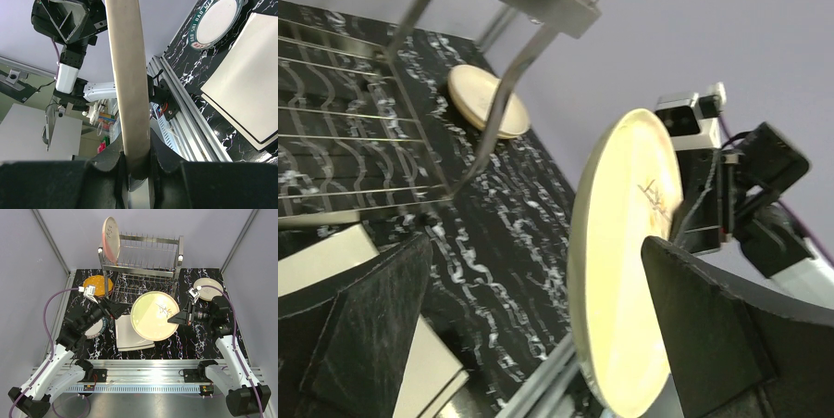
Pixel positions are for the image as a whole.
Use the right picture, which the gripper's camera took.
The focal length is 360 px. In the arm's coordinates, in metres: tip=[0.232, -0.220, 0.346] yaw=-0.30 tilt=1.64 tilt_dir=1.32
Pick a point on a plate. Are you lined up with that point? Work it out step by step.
Plate: pixel (621, 270)
Spot straight below the gripper: (296, 416)
Error right in the picture ≈ 0.091 m
Error up in the picture ≈ 0.041 m
Picture right, in the arm's axes = (cos(yaw), sin(yaw)) = (cos(-0.30), sin(-0.30)) = (0.955, -0.296)
Picture up, in the arm's axes = (-sin(yaw), cos(yaw)) = (0.296, 0.955)
Move = error right × picture right + error up × picture up = 0.091 × (0.955, -0.296) + 0.041 × (0.296, 0.955) = (0.099, 0.012) m
Goal = tip + move = (0.232, -0.220) + (0.099, 0.012) = (0.331, -0.208) m
Distance to move = √(0.099² + 0.012²) = 0.100 m
Lined up (within 0.02 m)? 0.100 ≥ 0.02, so no
